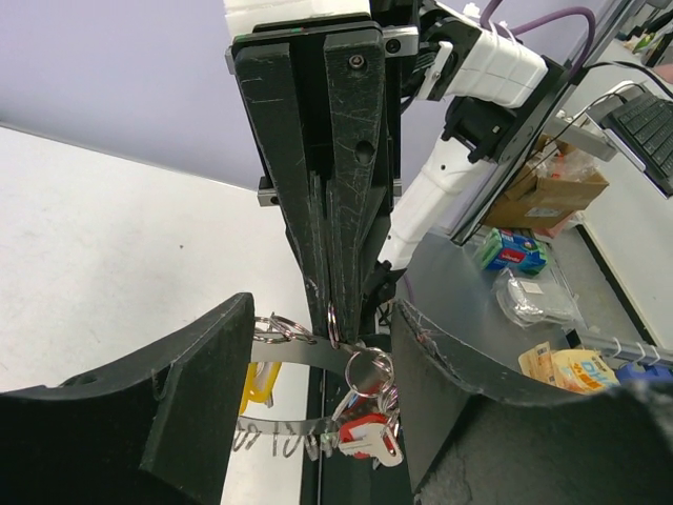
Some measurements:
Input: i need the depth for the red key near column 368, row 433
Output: 22.2cm
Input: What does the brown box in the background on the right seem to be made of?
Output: Cardboard
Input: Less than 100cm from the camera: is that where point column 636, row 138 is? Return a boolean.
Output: True
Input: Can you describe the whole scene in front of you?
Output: Between my dark gripper fingers I see a metal rack with small hooks and rings, with keys hanging from it, and another robot arm's black gripper reaching down to it. A white surface is on the left, and the other arm has white and black parts with a purple cable. On the right are a cardboard box, some plastic packaging and a black keyboard.
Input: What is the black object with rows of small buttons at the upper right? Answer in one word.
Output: Keyboard
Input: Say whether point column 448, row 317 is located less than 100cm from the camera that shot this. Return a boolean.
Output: True
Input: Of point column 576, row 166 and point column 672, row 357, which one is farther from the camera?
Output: Point column 576, row 166
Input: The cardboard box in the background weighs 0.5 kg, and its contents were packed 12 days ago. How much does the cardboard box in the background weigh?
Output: The cardboard box weighs 0.5 kg.
